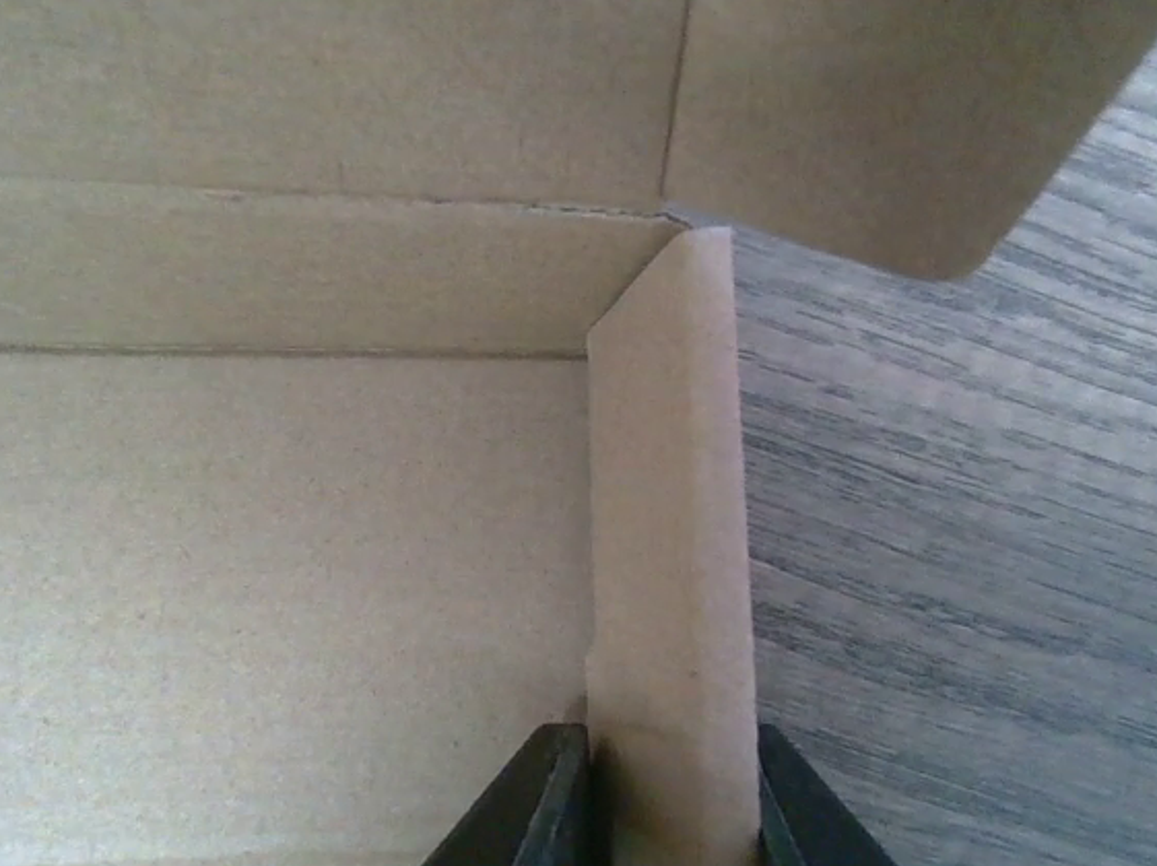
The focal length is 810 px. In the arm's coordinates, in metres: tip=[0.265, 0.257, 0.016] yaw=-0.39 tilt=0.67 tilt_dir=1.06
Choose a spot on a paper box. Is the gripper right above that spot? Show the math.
Paper box: pixel (366, 462)
Where the gripper would land: (657, 774)
Gap right in the picture: about -0.037 m
Gap up in the picture: about 0.037 m
Picture right, in the arm's axes = (cos(yaw), sin(yaw)) = (cos(-0.39), sin(-0.39)) = (0.925, -0.380)
Picture up, in the arm's axes = (-sin(yaw), cos(yaw)) = (0.380, 0.925)
Move = gap right * picture right + gap up * picture up = -0.037 * (0.925, -0.380) + 0.037 * (0.380, 0.925) = (-0.020, 0.048) m
Target = tip + move = (0.265, 0.257) + (-0.020, 0.048) = (0.245, 0.305) m
Length of the move = sqrt((-0.020)^2 + 0.048^2) = 0.052 m
Lined up (within 0.02 m)? 0.052 >= 0.02, so no
